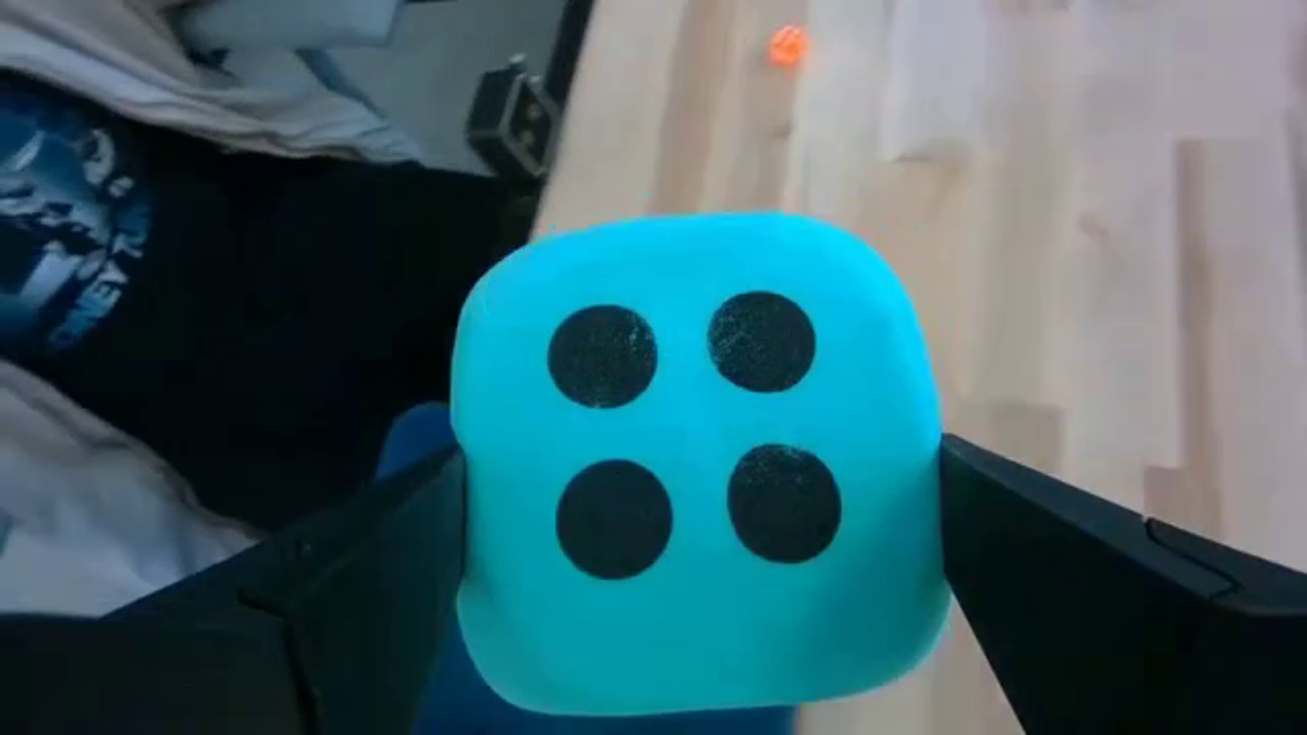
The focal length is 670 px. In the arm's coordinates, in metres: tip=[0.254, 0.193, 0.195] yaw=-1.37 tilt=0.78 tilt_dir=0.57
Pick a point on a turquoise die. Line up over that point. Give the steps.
Turquoise die: pixel (695, 460)
Spot straight below the gripper: (713, 476)
Offset right in the image: about 0.000 m
Offset up in the image: about 0.001 m
Image right, in the arm's axes = (cos(yaw), sin(yaw)) = (cos(-1.37), sin(-1.37)) = (0.199, -0.980)
Image up, in the arm's axes = (-sin(yaw), cos(yaw)) = (0.980, 0.199)
Move = offset right * image right + offset up * image up = 0.000 * (0.199, -0.980) + 0.001 * (0.980, 0.199) = (0.001, 0.000) m
Goal = tip + move = (0.254, 0.193) + (0.001, 0.000) = (0.255, 0.193) m
Length of the move = sqrt(0.001^2 + 0.000^2) = 0.001 m
Lined up before moving (within 0.02 m)? 0.001 < 0.02, so yes
